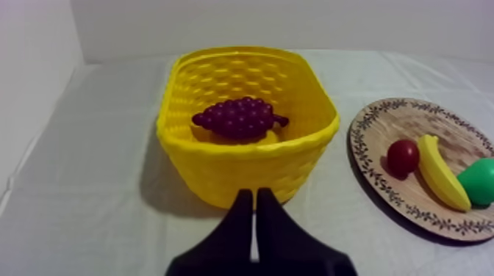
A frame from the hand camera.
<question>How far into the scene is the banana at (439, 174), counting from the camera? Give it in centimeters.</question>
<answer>about 32.8 centimeters</answer>
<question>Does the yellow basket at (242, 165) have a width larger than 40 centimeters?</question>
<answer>no</answer>
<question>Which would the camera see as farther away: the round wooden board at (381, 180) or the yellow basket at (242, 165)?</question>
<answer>the round wooden board</answer>
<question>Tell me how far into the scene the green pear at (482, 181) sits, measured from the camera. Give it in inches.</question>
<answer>about 11.6 inches</answer>
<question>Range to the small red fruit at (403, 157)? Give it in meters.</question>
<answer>about 0.349 meters</answer>
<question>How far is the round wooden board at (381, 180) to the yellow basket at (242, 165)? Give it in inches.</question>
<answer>about 8.4 inches</answer>
